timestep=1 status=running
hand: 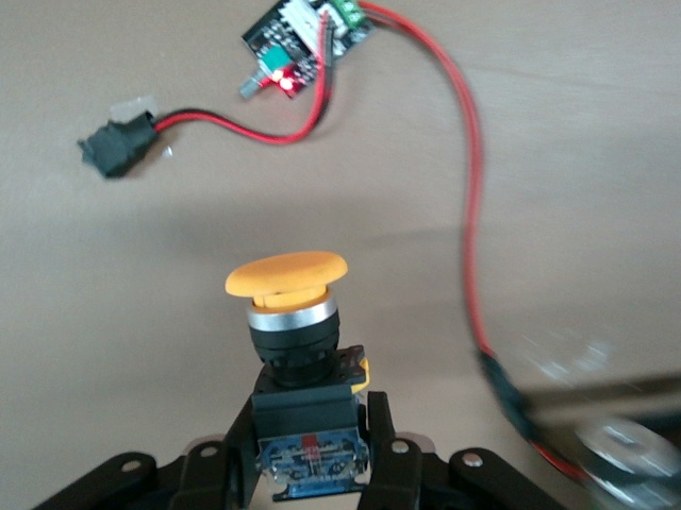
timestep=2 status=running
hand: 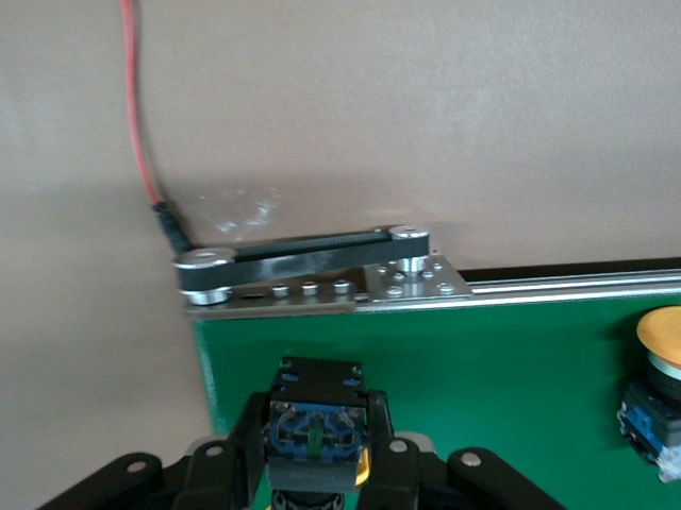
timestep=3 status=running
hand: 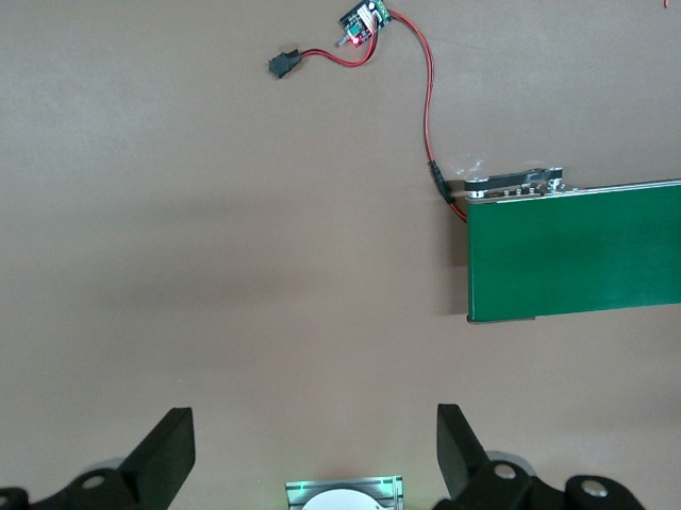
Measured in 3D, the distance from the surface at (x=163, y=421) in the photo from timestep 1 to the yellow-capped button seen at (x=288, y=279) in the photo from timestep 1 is 6.7 inches.
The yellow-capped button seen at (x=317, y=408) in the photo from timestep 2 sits 5.5 inches from the camera.
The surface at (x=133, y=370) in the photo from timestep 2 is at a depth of 10.8 inches.
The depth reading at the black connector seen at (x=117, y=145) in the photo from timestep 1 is 7.7 inches.
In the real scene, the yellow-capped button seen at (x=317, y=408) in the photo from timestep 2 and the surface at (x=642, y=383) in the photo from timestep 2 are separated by 6.6 inches, point to point.
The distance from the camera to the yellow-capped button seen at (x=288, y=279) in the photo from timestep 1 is 5.1 inches.
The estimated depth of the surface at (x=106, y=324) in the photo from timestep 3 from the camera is 23.3 inches.
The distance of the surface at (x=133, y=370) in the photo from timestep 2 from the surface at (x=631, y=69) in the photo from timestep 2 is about 13.9 inches.
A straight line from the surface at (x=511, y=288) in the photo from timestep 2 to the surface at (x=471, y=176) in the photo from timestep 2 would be 2.9 inches long.
